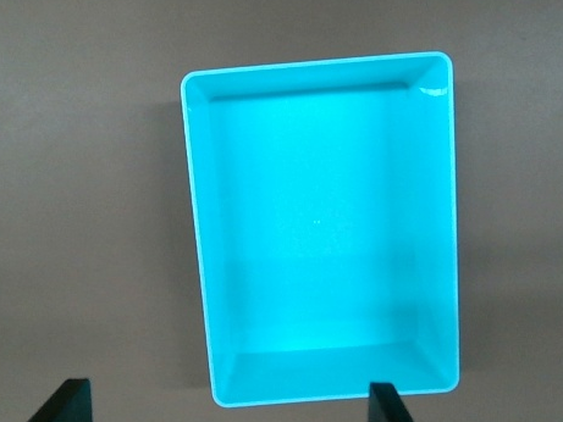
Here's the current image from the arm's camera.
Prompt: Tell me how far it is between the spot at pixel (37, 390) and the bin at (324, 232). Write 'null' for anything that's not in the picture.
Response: 360 mm

